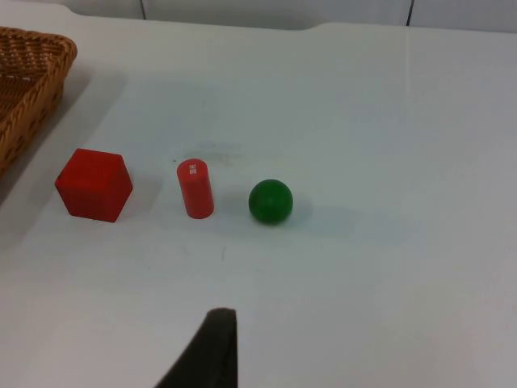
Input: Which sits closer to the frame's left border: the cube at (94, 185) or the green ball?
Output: The cube
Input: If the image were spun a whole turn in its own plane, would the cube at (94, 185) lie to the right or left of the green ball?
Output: Left
